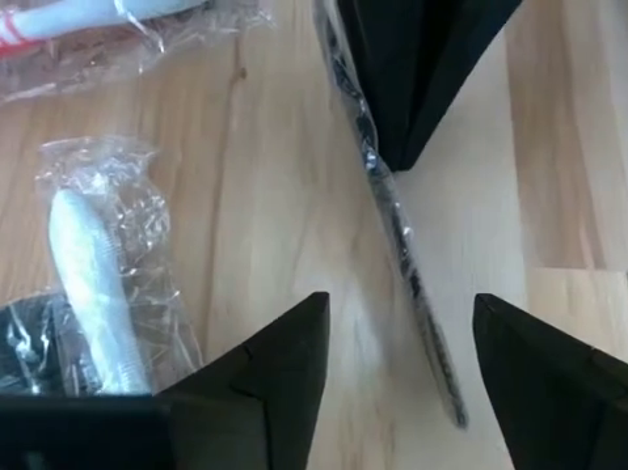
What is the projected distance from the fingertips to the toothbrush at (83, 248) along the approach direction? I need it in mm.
approx. 10mm
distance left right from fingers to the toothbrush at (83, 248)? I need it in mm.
left: 86mm
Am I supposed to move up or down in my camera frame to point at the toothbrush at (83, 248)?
up
